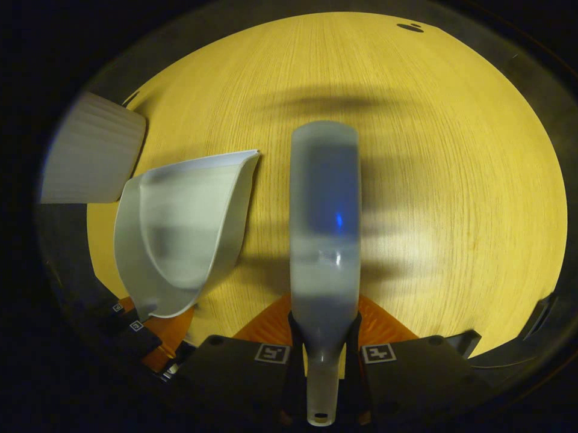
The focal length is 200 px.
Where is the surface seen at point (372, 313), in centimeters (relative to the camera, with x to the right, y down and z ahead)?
(4.8, 6.7, 9.4)

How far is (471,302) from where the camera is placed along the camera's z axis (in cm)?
9.3

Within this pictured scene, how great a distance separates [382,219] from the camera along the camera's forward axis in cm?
12.3

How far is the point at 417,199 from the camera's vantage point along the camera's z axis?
0.114m

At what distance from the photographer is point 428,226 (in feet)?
0.364

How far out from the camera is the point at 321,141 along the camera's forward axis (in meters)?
0.088

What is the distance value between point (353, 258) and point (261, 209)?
0.286 ft

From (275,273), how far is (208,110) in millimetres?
207

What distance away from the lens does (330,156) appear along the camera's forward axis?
0.285 feet

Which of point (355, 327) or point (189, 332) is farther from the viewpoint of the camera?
point (189, 332)

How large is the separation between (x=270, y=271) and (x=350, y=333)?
0.276 ft

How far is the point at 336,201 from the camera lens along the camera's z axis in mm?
86

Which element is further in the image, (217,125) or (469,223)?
(217,125)

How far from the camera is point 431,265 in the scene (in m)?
0.109

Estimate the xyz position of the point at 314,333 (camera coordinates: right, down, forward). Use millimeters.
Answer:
(11, 74, 88)

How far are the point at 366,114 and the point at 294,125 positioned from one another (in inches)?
2.37

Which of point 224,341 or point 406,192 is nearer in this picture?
point 224,341

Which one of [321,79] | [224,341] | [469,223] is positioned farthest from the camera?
[321,79]

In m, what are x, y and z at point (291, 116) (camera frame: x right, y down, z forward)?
(-0.001, -0.097, 0.144)

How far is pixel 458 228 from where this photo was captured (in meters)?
0.102

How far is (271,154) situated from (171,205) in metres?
0.121

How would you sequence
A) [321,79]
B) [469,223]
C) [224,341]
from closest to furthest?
[224,341] → [469,223] → [321,79]

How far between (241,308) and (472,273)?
0.683ft
